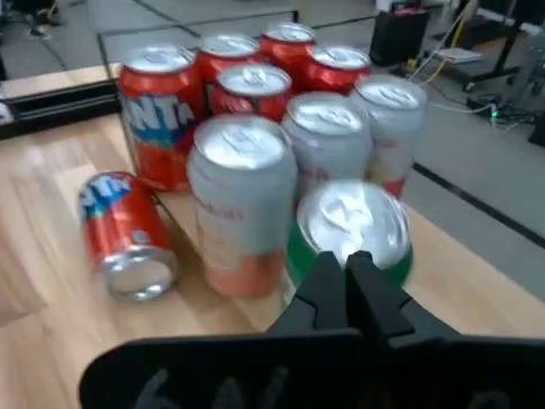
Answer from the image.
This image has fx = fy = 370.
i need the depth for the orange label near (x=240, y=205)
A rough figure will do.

Depth: 22 centimeters.

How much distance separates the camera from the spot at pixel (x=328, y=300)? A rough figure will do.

Approximately 7 centimeters.

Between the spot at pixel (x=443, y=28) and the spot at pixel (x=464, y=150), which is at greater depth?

Farther: the spot at pixel (x=443, y=28)

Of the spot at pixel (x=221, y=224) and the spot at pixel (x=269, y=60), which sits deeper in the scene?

My answer is the spot at pixel (x=269, y=60).

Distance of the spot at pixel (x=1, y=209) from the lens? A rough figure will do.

Close to 41 centimeters.

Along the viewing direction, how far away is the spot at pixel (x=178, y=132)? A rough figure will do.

Approximately 32 centimeters.

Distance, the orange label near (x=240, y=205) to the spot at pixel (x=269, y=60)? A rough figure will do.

Around 19 centimeters, point to point.

